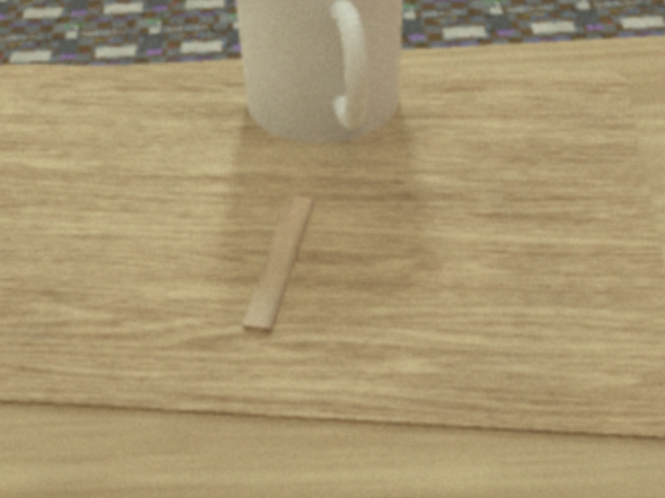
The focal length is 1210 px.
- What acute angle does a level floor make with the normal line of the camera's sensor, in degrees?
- 41 deg.
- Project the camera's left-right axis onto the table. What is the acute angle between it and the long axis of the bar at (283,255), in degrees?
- 79 deg.
